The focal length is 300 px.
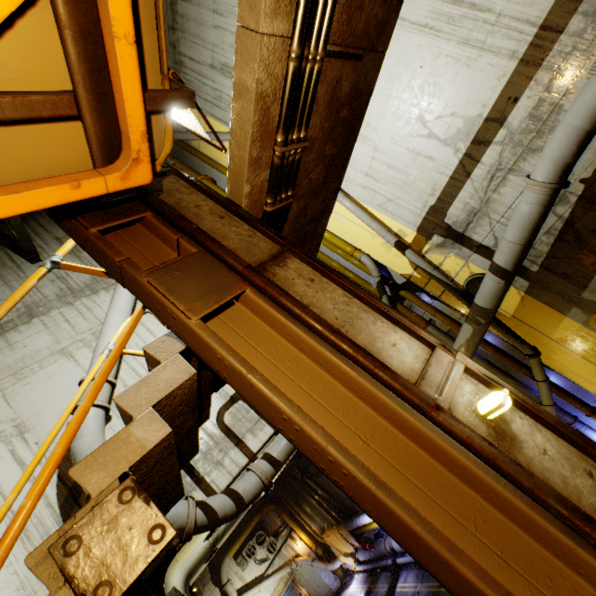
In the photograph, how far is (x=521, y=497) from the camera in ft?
4.66

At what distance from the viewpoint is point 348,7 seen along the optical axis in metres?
2.42

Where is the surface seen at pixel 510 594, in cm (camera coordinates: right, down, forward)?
(82, 115, 115)

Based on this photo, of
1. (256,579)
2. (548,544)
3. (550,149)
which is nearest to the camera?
(548,544)

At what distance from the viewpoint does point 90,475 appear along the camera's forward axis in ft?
5.88

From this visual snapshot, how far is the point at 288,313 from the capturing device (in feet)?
6.23

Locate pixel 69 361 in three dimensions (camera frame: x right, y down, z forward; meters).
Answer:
(-5.48, 1.53, 7.15)

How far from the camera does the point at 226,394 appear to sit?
24.5ft

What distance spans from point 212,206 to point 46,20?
4.71 ft

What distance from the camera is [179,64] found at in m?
9.97

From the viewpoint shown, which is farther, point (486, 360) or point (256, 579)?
point (256, 579)

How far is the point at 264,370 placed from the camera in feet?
5.82

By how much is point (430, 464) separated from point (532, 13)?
721cm

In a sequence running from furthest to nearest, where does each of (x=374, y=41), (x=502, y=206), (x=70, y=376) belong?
(x=70, y=376)
(x=502, y=206)
(x=374, y=41)

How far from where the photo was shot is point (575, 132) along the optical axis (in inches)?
173

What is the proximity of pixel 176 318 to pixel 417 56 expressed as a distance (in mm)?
7348

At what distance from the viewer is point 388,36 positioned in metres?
3.08

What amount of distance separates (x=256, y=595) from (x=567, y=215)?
24.0 m

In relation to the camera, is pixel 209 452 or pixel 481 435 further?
pixel 209 452

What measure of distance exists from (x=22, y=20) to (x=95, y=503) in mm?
2455

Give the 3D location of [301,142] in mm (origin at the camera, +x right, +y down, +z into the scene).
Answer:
(31, -1484, 2852)

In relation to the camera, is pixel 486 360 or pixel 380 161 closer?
pixel 380 161

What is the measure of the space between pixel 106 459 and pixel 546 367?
9.71 meters
